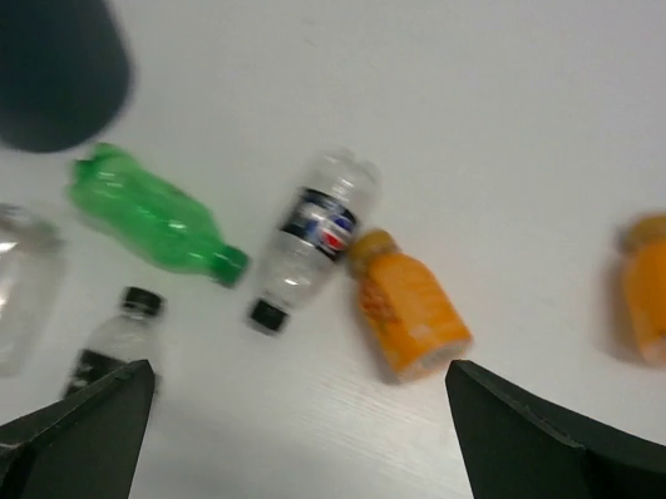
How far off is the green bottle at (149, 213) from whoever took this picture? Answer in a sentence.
It's about 0.398 m away.
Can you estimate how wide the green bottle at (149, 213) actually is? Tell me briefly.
About 0.063 m, judging by the image.
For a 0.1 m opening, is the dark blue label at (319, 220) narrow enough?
yes
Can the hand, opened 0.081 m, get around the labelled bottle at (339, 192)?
yes
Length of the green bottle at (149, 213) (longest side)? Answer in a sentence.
I'd say 0.163 m.
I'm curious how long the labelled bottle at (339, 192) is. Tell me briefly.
around 0.156 m
